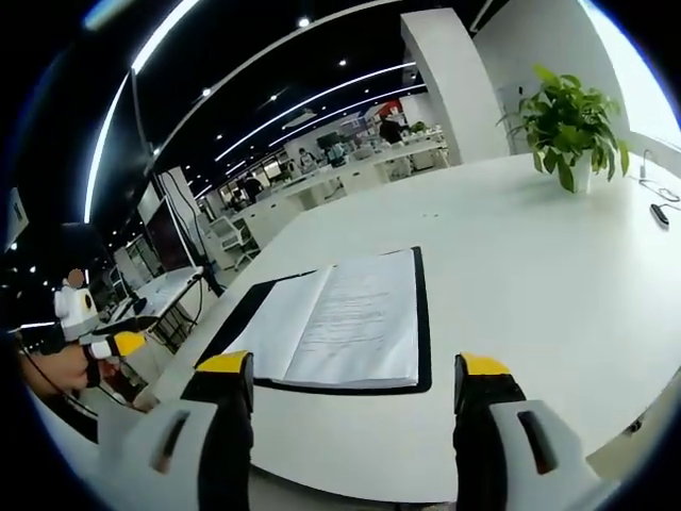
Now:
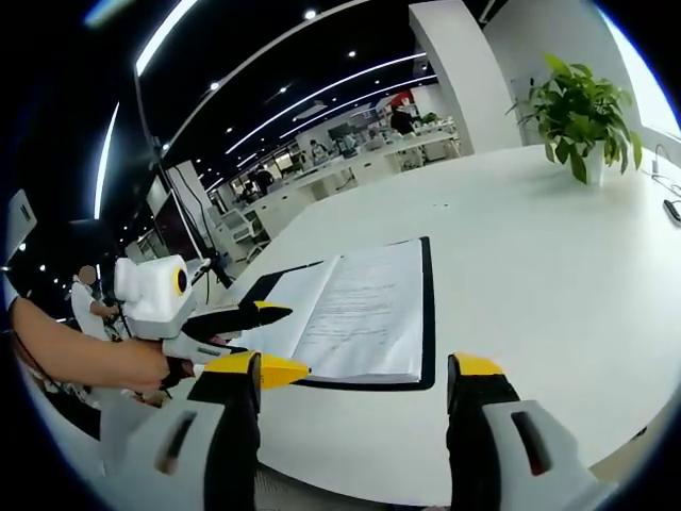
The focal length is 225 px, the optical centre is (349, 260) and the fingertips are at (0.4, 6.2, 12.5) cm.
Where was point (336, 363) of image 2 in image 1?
[335, 369]
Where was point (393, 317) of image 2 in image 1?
[388, 324]
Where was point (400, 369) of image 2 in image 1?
[398, 374]
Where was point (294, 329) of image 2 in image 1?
[290, 337]
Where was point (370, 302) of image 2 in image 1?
[366, 310]
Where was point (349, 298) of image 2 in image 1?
[345, 307]
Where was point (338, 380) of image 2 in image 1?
[338, 386]
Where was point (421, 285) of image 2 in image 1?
[415, 293]
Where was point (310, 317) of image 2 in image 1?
[306, 326]
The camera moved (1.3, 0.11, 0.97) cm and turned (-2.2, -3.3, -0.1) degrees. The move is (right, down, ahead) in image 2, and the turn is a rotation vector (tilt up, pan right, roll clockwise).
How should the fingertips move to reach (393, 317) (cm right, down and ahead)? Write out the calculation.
Same point in image 1: (388, 324)
Lens distortion: small
Without the rotation = (388, 324) rotated by (2.2, 3.3, 0.1) degrees = (401, 316)
Disparity in x = 401 - 393 = 8 px, too small to triangulate
Estimated depth ≈ 29.1 cm
Right of the camera ≈ 5.9 cm
Down from the camera ≈ 7.7 cm
Offset = (right, down, depth) - fingertips = (5.9, 7.7, 29.1) - (0.4, 6.2, 12.5) = (5.5, 1.5, 16.6) cm
Between the fingers? no
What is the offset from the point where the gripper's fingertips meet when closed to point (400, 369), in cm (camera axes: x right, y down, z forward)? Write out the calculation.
Same point in image 1: (398, 374)
Lens distortion: large, but it mostly cancels out here
Without the rotation = (398, 374) rotated by (2.2, 3.3, 0.1) degrees = (411, 365)
Disparity in x = 411 - 400 = 11 px
Pixels from centre = 411 - 349 = 62 px
Depth = (focal length · move right - pixels from centre · move ahead) / disparity = (225 · 1.3 - 62 · 0.97) / 11 = (292.5 - 60.14) / 11 = 232.36 / 11 = 21.1 cm
Right of the camera ≈ 5.4 cm
Down from the camera ≈ 11.4 cm
Offset = (right, down, depth) - fingertips = (5.4, 11.4, 21.1) - (0.4, 6.2, 12.5) = (5.0, 5.2, 8.6) cm
Between the fingers? no
